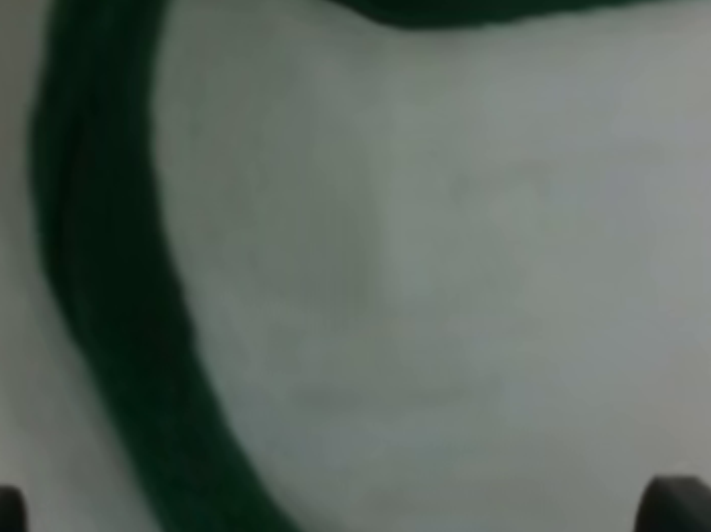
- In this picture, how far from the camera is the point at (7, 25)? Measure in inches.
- ~6.3 in
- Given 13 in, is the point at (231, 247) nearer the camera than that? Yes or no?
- Yes
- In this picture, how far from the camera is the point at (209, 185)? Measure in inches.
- ~6.6 in
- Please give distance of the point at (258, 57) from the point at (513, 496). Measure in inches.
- ~3.0 in
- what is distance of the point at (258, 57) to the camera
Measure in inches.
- ~6.4 in
